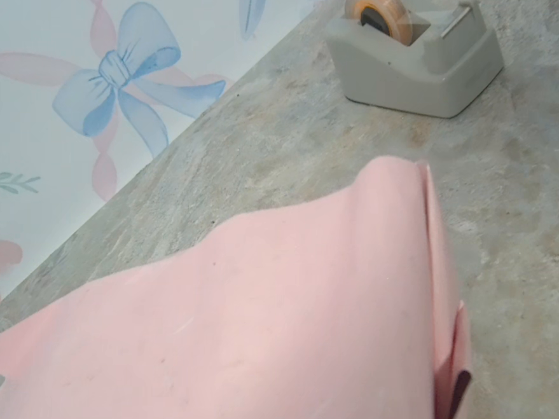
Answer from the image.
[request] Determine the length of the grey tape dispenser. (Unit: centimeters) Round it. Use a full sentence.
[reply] Lengthwise, the grey tape dispenser comes in at around 12 cm.
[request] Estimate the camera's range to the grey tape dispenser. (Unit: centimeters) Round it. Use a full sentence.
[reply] The camera depth at the grey tape dispenser is 26 cm.
